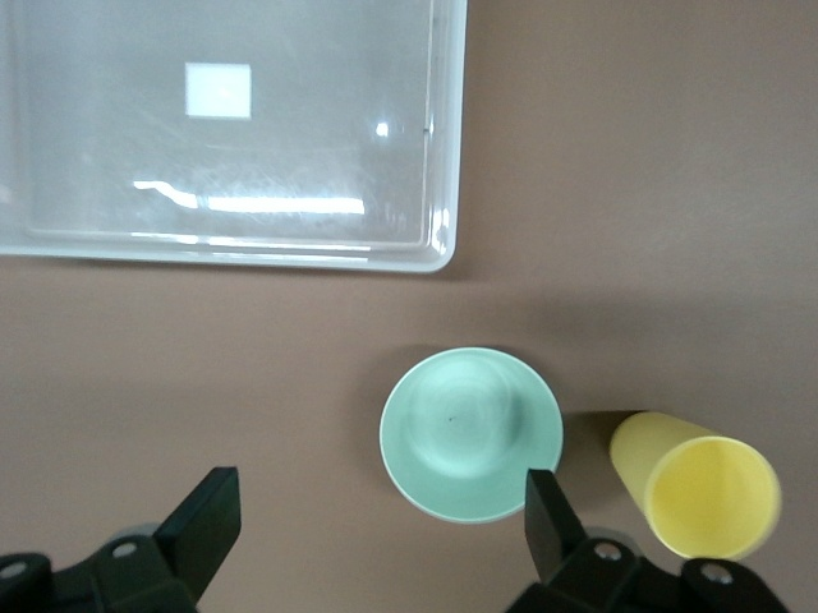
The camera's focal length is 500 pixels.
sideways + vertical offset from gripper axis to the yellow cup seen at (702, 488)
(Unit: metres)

right by 0.210 and down by 0.075

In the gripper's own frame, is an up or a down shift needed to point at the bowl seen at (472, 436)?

down

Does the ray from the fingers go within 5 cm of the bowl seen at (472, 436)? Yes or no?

no

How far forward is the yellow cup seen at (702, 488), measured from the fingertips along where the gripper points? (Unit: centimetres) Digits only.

17.0

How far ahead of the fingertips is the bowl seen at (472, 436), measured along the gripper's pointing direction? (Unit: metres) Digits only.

0.201

